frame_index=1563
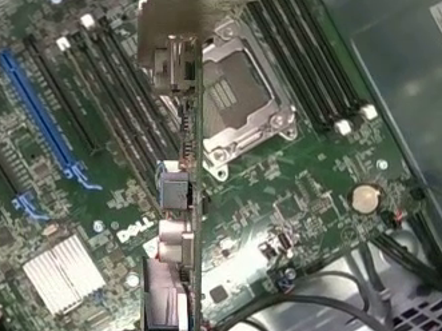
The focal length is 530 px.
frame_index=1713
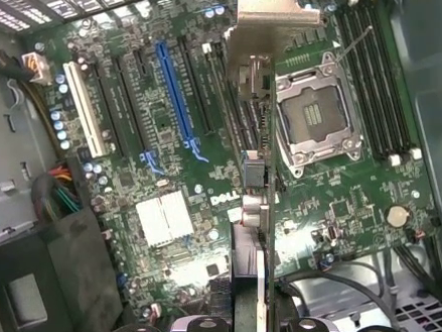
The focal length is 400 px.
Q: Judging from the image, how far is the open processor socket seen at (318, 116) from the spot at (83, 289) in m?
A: 0.244
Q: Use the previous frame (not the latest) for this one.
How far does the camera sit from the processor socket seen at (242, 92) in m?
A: 0.370
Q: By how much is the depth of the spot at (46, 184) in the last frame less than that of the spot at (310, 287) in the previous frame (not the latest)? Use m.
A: 0.077
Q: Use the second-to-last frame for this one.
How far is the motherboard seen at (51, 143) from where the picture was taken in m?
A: 0.348
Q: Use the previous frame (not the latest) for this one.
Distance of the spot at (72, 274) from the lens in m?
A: 0.352
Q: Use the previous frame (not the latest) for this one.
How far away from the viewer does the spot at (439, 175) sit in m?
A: 0.365
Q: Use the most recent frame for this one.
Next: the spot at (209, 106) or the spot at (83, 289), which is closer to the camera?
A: spot at (83, 289)
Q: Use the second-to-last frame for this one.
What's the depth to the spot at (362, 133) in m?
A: 0.388
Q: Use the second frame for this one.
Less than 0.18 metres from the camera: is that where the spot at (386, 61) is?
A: No
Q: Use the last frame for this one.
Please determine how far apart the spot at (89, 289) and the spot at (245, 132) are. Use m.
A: 0.185
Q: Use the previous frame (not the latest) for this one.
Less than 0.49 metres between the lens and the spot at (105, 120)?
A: Yes
